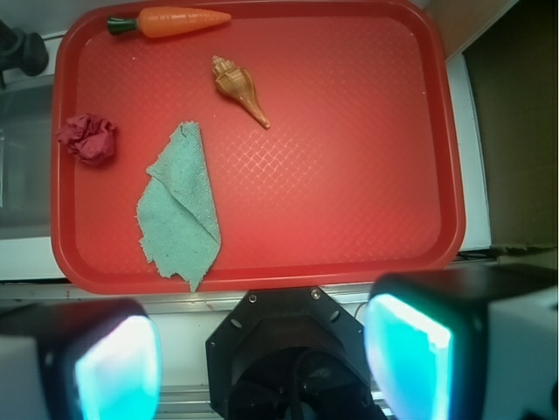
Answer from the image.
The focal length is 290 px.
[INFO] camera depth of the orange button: No orange button in this image.
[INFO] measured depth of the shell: 10.5 in.
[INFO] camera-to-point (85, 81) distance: 11.5 in.
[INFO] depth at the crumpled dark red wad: 10.1 in.
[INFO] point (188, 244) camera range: 10.9 in.
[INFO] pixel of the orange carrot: (169, 23)
